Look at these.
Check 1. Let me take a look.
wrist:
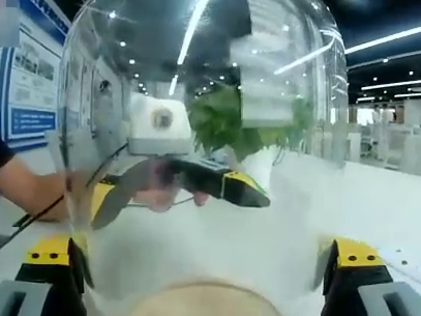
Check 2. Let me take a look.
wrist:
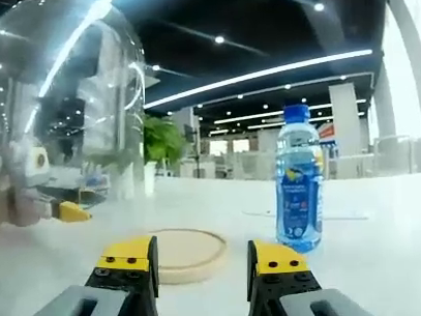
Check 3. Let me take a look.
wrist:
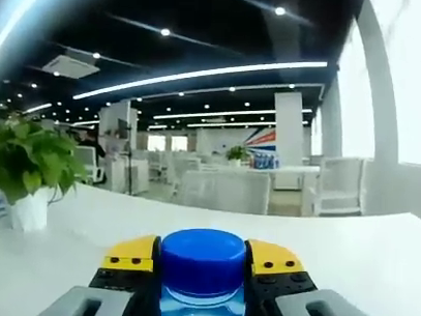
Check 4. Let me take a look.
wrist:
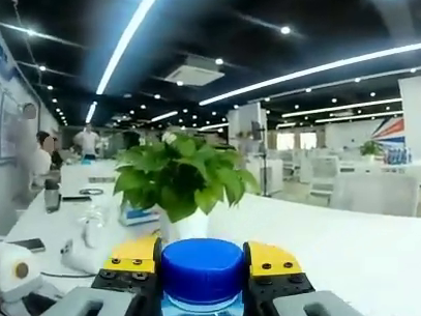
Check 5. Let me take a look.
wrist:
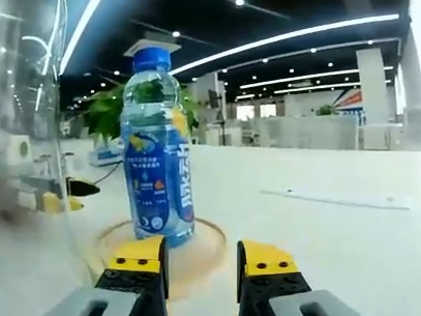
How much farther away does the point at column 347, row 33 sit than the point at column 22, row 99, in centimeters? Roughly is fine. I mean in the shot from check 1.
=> approximately 121 cm
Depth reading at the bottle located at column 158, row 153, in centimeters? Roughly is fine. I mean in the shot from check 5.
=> approximately 20 cm
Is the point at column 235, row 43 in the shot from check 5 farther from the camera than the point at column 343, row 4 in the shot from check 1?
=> yep
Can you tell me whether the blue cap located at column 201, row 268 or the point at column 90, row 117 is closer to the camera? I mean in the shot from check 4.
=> the blue cap located at column 201, row 268
